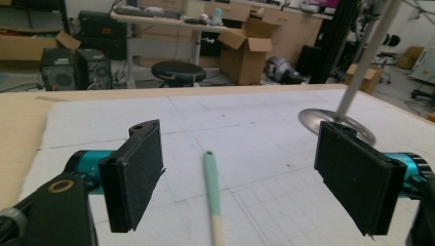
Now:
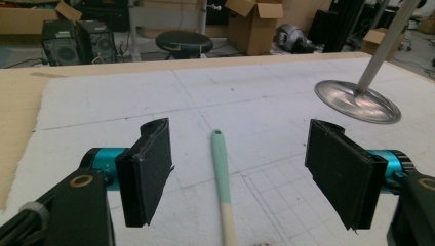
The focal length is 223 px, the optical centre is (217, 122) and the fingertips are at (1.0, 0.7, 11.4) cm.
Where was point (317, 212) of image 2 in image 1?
[299, 225]
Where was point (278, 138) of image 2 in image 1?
[264, 160]
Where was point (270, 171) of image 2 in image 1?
[256, 188]
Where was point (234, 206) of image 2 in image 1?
[223, 218]
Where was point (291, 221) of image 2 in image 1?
[275, 233]
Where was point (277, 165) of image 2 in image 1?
[263, 183]
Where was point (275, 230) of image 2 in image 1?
[260, 239]
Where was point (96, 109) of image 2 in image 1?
[97, 130]
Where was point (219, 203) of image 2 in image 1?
[209, 215]
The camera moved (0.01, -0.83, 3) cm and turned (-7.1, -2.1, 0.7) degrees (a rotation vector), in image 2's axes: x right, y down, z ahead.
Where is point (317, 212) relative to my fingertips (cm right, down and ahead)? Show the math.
In image 1: (299, 225)
Lens distortion: small
Without the rotation = (299, 225) rotated by (7.1, 2.1, -0.7) degrees = (305, 193)
Shift in y = 193 - 212 = -19 px
Pixels from centre = 193 - 122 = 71 px
Depth = (focal length * move down - pixels from centre * move ahead) / shift = (223 * (-0.83) - 71 * 3) / (-19) = (-185.09 - 213) / (-19) = -398.09 / (-19) = 21.0 cm
Right of the camera = (x - centre x) * depth / focal length = (317 - 217) * 21.0 / 223 = 9.4 cm
Down from the camera = (y - centre y) * depth / focal length = (212 - 122) * 21.0 / 223 = 8.5 cm
Offset = (right, down, depth) - fingertips = (9.4, 8.5, 21.0) - (1.0, 0.7, 11.4) = (8.4, 7.8, 9.6) cm
Would closing now pinch that exact spot? no
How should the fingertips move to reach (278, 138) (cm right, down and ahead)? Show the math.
In image 1: (264, 160)
Lens distortion: small
Without the rotation = (264, 160) rotated by (7.1, 2.1, -0.7) degrees = (272, 132)
Shift in x = 272 - 278 = -6 px, too small to triangulate
Depth by eye: about 29.2 cm
Right of the camera = (x - centre x) * depth / focal length = (278 - 217) * 29.2 / 223 = 8.0 cm
Down from the camera = (y - centre y) * depth / focal length = (138 - 122) * 29.2 / 223 = 2.1 cm
Offset = (right, down, depth) - fingertips = (8.0, 2.1, 29.2) - (1.0, 0.7, 11.4) = (7.0, 1.4, 17.8) cm
Would closing now pinch that exact spot? no
